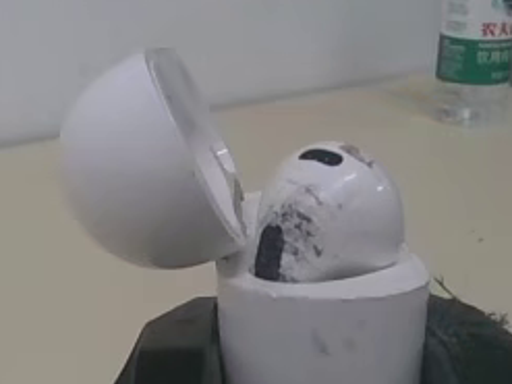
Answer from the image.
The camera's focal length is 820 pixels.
**Question:** With the gripper camera view in mind, would the lid be wider than 3 cm?
(A) No
(B) Yes
**Answer:** (A)

**Question:** Which direction, right or left, gets the lid over to the earbud?
(A) left
(B) right
**Answer:** (B)

**Question:** Looking at this image, is the earbud too wide for a gripper whose fingers open to 3 cm?
(A) No
(B) Yes
**Answer:** (A)

